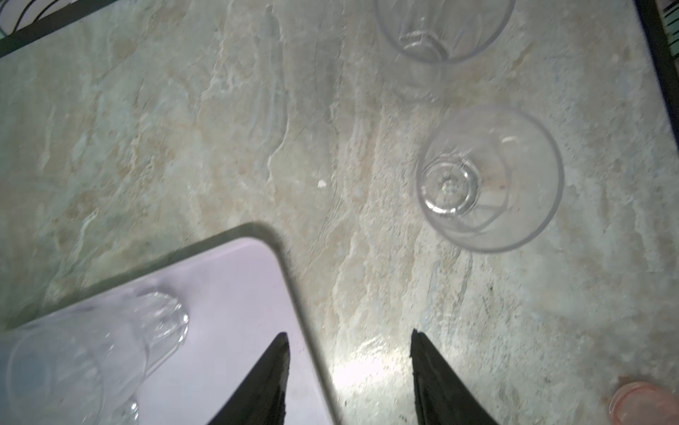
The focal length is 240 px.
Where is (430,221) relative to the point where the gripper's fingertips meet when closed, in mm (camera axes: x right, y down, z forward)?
(81, -39, 139)

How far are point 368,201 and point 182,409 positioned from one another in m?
0.30

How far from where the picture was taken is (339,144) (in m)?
0.24

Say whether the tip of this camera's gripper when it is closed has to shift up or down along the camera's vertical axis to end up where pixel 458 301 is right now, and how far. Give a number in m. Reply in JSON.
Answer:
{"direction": "down", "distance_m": 0.034}

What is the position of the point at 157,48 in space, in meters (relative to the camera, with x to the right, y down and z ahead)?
(-0.208, -0.163, 0.260)

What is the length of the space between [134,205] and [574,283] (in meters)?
0.46

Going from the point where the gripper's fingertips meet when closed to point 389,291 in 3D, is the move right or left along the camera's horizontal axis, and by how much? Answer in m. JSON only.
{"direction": "right", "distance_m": 0.042}

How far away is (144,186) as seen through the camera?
265mm

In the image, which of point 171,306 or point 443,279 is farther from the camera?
point 171,306

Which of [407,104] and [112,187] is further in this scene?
[112,187]

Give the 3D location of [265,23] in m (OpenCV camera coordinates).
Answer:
(-0.087, -0.180, 0.247)

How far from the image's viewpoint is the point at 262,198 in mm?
251

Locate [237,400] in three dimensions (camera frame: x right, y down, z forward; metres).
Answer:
(-0.029, 0.047, 0.062)

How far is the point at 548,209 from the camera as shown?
22.3 centimetres

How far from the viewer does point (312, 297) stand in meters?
0.25

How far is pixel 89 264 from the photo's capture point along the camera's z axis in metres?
0.27

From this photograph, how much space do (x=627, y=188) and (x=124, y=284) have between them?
505 millimetres

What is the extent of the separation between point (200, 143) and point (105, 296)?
0.19 metres

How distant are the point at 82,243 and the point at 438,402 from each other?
1.284 ft

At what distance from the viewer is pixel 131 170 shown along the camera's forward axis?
0.27 meters

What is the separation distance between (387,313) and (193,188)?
24.0 centimetres

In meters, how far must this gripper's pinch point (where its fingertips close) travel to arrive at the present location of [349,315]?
0.16

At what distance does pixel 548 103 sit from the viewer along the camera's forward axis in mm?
221

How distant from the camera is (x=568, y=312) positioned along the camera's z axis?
0.731 feet
